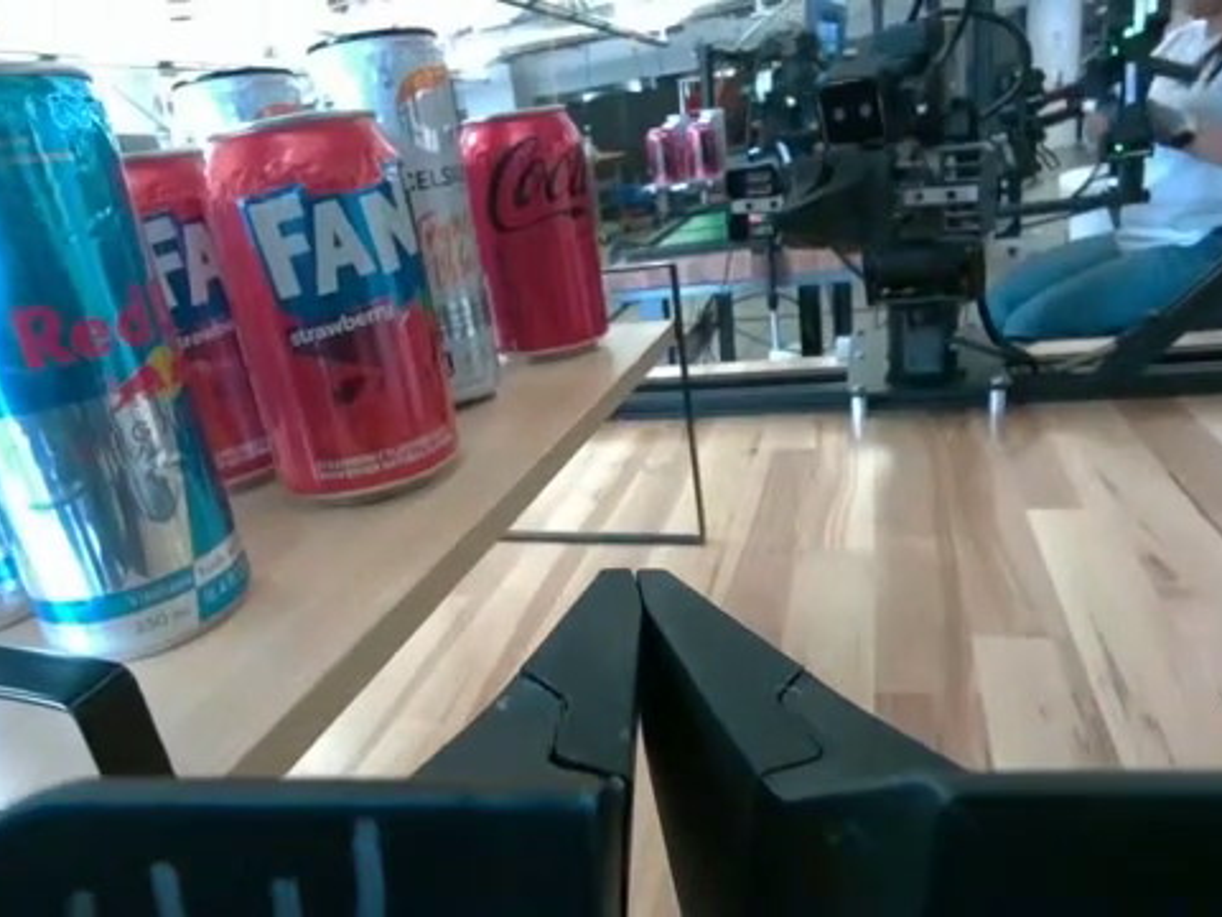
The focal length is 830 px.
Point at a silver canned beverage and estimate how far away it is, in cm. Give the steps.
Pixel: (238, 98)
Endpoints: (174, 119), (300, 77)
Span in the image = sqrt((300 - 174)**2 + (119 - 77)**2) = 133 px
True span ~ 5.6 cm
Depth = focal length * true span / span in the image = 830 * 5.6 / 133 = 34.9 cm
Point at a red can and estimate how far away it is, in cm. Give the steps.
Pixel: (306, 187)
Endpoints: (287, 117), (378, 493)
Span in the image = sqrt((378 - 287)**2 + (493 - 117)**2) = 387 px
True span ~ 11.6 cm
Depth = focal length * true span / span in the image = 830 * 11.6 / 387 = 24.9 cm
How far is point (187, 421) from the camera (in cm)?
20.6
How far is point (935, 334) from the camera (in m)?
0.681
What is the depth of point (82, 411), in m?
0.184
